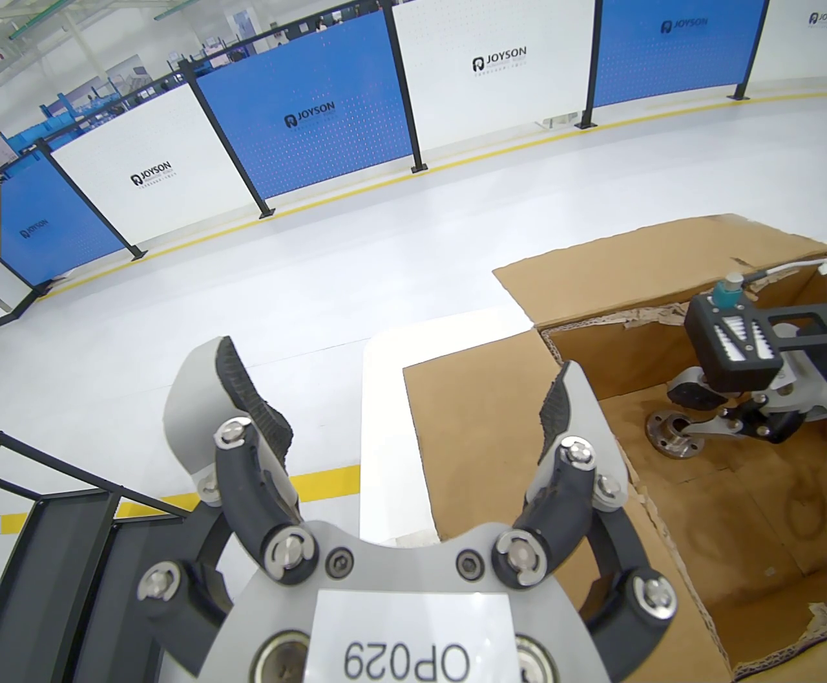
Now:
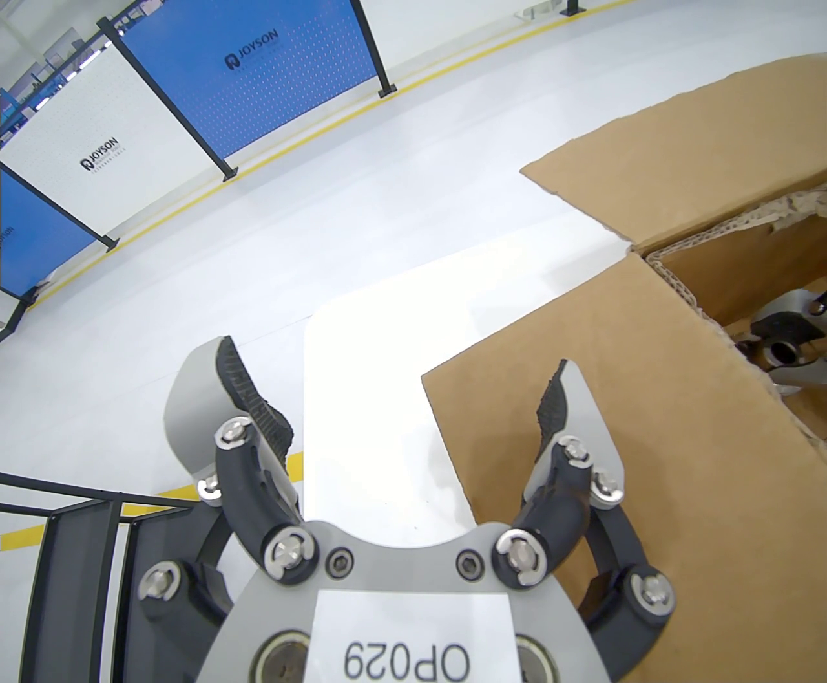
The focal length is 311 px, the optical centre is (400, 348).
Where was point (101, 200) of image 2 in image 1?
[140, 213]
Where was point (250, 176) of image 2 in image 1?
[284, 218]
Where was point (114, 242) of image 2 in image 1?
[141, 253]
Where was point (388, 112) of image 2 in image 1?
[417, 186]
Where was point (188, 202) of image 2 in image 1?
[222, 230]
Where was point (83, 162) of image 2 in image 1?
[133, 177]
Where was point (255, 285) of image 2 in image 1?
[276, 314]
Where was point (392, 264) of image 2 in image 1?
[408, 314]
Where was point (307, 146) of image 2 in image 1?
[342, 202]
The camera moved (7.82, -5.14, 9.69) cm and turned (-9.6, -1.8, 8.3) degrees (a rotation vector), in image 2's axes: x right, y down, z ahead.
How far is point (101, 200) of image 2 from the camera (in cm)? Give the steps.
Same point in image 1: (140, 213)
Lens distortion: too large to triangulate
Depth ≈ 247.8 cm
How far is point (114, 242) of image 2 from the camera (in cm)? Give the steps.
Same point in image 1: (141, 253)
Lens distortion: too large to triangulate
Depth ≈ 272.2 cm
